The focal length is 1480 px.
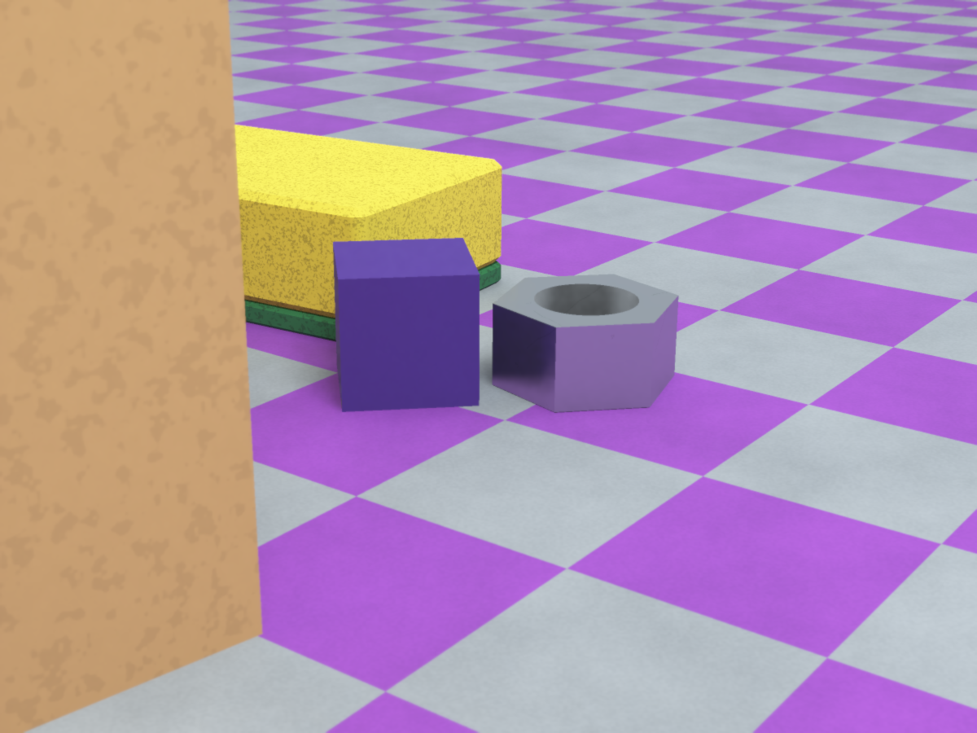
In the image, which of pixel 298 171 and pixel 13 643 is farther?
pixel 298 171

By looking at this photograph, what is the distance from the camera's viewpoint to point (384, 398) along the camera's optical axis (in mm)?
333

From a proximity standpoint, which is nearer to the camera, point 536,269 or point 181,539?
point 181,539

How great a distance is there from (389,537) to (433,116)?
420 mm

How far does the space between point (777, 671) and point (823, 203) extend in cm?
31.5

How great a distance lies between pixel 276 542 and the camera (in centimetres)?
27.2

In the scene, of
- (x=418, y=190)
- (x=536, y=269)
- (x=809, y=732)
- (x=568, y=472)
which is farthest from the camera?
(x=536, y=269)

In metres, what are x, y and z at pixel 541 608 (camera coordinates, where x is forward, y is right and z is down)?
(0.250, 0.009, 0.041)

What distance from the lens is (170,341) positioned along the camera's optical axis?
215 millimetres

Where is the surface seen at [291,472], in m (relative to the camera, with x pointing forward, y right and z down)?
(0.301, -0.040, 0.022)

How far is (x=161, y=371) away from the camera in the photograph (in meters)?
0.215

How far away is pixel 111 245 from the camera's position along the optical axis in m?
0.204

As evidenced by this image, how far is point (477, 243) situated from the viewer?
0.411 metres

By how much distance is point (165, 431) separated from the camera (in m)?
0.218

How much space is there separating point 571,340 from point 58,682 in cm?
14.7

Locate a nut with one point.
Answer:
[584, 345]

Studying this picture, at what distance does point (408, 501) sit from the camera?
11.37 inches
